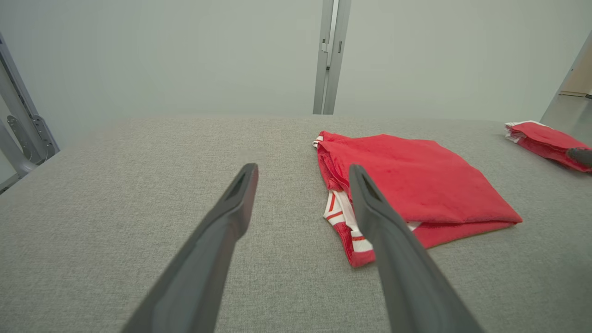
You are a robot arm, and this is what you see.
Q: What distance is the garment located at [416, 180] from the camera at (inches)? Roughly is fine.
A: About 11 in.
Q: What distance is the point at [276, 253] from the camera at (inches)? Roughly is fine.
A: About 9 in.
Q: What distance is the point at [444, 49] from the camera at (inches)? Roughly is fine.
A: About 30 in.
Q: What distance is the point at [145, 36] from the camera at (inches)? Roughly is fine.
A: About 27 in.
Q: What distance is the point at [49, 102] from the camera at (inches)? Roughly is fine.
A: About 30 in.
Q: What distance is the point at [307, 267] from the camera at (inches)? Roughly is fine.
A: About 8 in.
